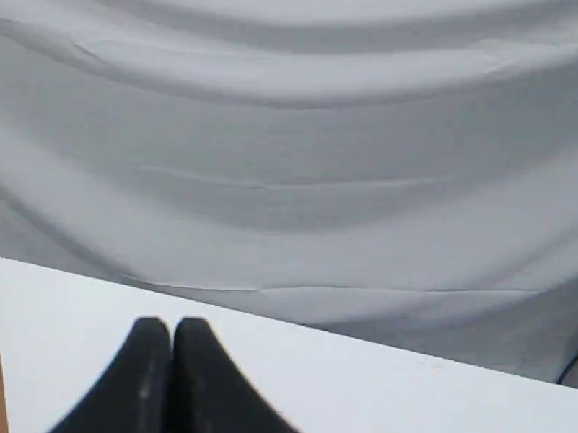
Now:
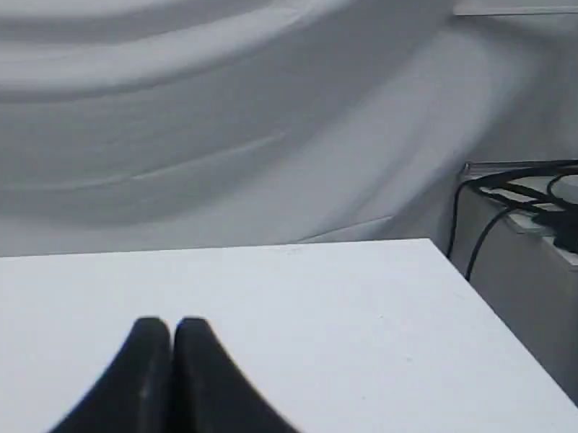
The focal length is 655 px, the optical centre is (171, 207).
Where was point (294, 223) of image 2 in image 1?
[426, 273]
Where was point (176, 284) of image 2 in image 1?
[298, 379]
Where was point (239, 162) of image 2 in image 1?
[384, 199]
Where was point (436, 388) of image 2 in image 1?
out of view
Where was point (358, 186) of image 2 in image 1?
[510, 253]
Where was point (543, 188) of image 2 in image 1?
out of view
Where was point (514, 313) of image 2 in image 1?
out of view
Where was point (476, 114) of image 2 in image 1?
out of view
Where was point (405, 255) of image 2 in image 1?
[560, 411]
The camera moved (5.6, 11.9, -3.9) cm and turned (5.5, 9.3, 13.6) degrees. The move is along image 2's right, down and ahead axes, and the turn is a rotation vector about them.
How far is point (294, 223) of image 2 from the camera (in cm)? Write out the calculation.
In image 1: (426, 273)
Lens distortion: small
With the camera's turn undone = (426, 273) rotated by (-5.5, -9.3, -13.6) degrees = (328, 284)
Parallax in y = 284 - 223 = 61 px
Pixels from centre = 284 - 207 = 77 px
Depth = (focal length * move down - pixels from centre * move ahead) / parallax = (655 * 11.9 - 77 * (-3.9)) / 61 = (7794.5 - (-300.3)) / 61 = 8094.8 / 61 = 132.7 cm
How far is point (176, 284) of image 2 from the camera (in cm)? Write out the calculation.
In image 1: (298, 379)
Lens distortion: small
With the camera's turn undone = (298, 379) rotated by (-5.5, -9.3, -13.6) degrees = (237, 420)
Parallax in y = 420 - 284 = 136 px
Pixels from centre = 420 - 207 = 213 px
Depth = (focal length * move down - pixels from centre * move ahead) / parallax = (655 * 11.9 - 213 * (-3.9)) / 136 = (7794.5 - (-830.7)) / 136 = 8625.2 / 136 = 63.4 cm
